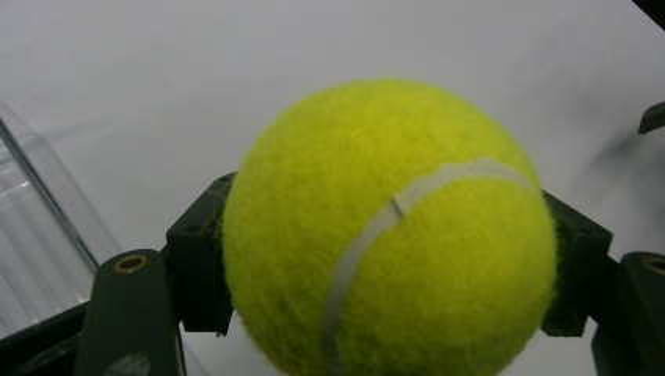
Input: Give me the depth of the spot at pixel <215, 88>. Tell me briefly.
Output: Roughly 24.0 centimeters.
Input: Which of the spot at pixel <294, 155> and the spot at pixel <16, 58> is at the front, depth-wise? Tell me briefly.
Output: The spot at pixel <294, 155>, it seems.
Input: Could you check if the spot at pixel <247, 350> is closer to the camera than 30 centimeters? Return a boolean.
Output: True
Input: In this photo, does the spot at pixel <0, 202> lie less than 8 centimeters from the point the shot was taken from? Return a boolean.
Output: False
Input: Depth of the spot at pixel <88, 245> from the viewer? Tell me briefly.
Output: 19.1 centimeters, roughly.
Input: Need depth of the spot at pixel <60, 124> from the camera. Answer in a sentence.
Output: It's 20.8 centimeters away.
